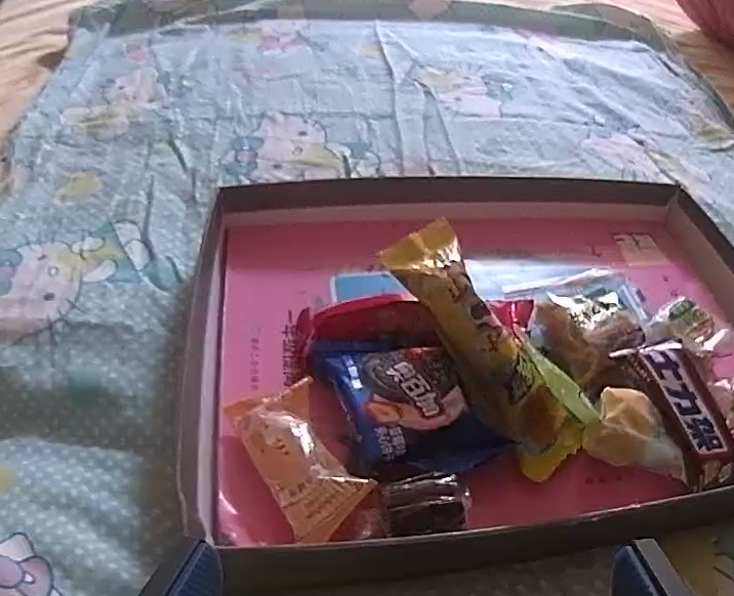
How much farther off is point 117,18 than point 256,591 in centimeters? Round it. Reply in plain English.
Answer: by 41 cm
Point 613,95 — depth in centimeters? Round it. Reply in plain English.
Answer: 56 cm.
Find the depth of point 424,370. (Unit: centimeters) Round it. Reply in plain English.
Answer: Somewhere near 26 cm.
Is point 213,169 farther from the camera than point 597,29, or is it the other way around? Reply in plain English.
Answer: The farther one is point 597,29.
